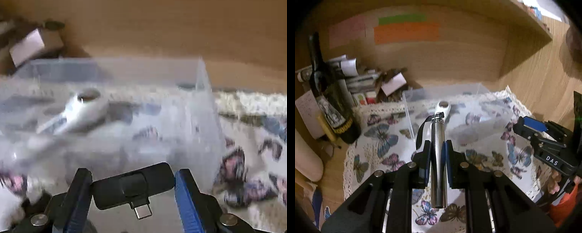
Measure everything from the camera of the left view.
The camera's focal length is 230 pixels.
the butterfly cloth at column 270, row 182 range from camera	9 inches
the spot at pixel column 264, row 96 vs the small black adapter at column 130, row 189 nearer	The small black adapter at column 130, row 189
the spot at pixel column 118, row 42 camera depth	16 inches
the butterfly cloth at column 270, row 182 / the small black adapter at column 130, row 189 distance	7 inches
